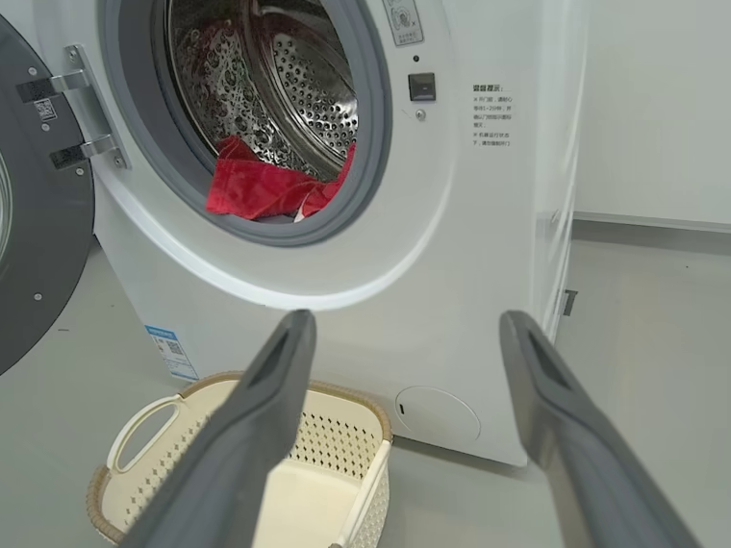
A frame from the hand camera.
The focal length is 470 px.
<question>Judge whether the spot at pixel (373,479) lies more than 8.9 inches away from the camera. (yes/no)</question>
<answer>yes</answer>
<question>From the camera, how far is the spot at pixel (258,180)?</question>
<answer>25 inches</answer>
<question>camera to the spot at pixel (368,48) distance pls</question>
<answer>16 inches</answer>
